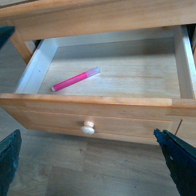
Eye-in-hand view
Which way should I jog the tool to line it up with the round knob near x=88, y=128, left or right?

right

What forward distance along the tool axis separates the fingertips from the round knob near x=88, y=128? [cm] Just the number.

15.7

